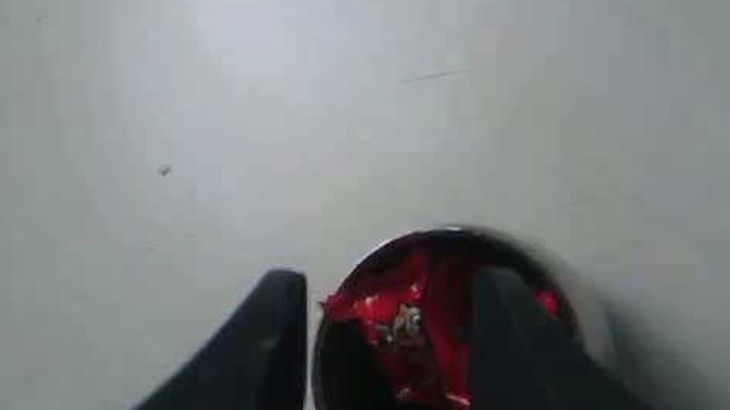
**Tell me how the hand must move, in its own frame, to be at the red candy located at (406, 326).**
0.4 centimeters right; 4.1 centimeters down; 5.7 centimeters forward

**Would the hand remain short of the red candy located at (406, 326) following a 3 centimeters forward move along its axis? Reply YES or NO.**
YES

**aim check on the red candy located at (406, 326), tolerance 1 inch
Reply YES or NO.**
NO

